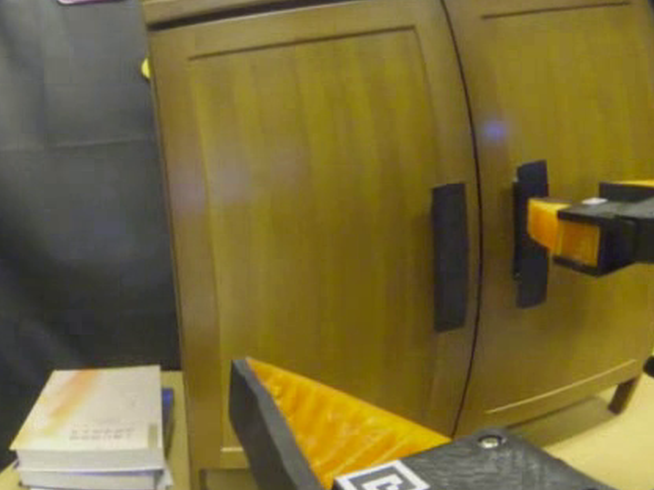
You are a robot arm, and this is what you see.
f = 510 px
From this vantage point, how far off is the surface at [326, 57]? About 18.6 inches from the camera.
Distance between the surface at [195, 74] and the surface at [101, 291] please Somewhere around 31.2 inches.
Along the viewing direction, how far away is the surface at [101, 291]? Estimated at 42.2 inches.
